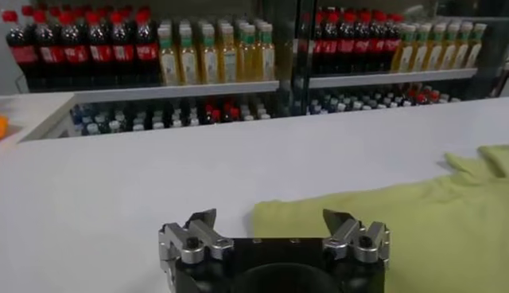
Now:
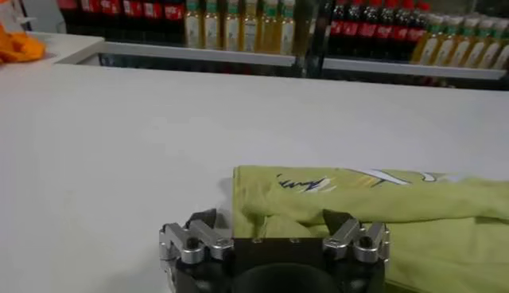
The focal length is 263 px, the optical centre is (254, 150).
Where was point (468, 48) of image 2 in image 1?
[442, 52]
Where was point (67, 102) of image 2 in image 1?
[47, 201]
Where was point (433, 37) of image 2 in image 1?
[408, 45]
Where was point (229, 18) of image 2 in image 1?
[207, 51]
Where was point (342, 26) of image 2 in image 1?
[322, 45]
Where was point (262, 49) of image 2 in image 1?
[245, 78]
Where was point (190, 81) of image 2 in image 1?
[187, 141]
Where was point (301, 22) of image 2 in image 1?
[280, 46]
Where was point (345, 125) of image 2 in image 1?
[374, 175]
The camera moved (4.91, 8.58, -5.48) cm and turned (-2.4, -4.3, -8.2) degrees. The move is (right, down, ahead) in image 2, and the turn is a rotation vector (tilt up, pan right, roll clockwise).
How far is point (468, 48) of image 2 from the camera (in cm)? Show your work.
In image 1: (442, 52)
Lens distortion: small
Corrected for the turn = (442, 52) rotated by (2.4, 4.3, 8.2) degrees = (491, 64)
Shift in x = 491 − 468 = 23 px
Pixels from centre = 491 − 254 = 237 px
Depth = (focal length × move right − pixels from centre × move ahead) ÷ shift = (263 × 4.91 − 237 × (-5.48)) ÷ 23 = (1291.33 − (-1298.76)) ÷ 23 = 2590.09 ÷ 23 = 112.6 cm
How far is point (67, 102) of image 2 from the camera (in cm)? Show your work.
In image 1: (47, 201)
Lens distortion: small
Corrected for the turn = (47, 201) rotated by (2.4, 4.3, 8.2) degrees = (74, 160)
Shift in y = 160 − 102 = 58 px
Pixels from centre = 160 − 150 = 10 px
Depth = (focal length × move down − pixels from centre × move ahead) ÷ shift = (263 × 8.58 − 10 × (-5.48)) ÷ 58 = (2256.54 − (-54.8)) ÷ 58 = 2311.34 ÷ 58 = 39.9 cm
